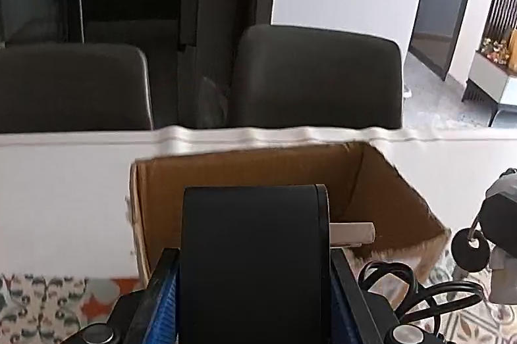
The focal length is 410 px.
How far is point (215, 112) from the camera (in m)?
1.88
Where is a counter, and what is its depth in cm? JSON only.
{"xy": [26, 198], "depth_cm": 50.2}
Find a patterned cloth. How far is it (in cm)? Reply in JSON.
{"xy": [46, 296], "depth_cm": 38.2}
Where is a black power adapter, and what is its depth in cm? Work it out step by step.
Pixel: (257, 270)
Edge pixels: (178, 276), (329, 276)
Size in the image = 329 − 178 = 151 px
Real size ≈ 4.0 cm
Distance = focal length × real size ÷ size in the image = 410 × 4.0 ÷ 151 = 10.9 cm
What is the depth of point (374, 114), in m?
0.88
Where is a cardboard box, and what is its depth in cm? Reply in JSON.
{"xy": [267, 167], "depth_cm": 38.2}
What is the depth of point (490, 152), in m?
0.71
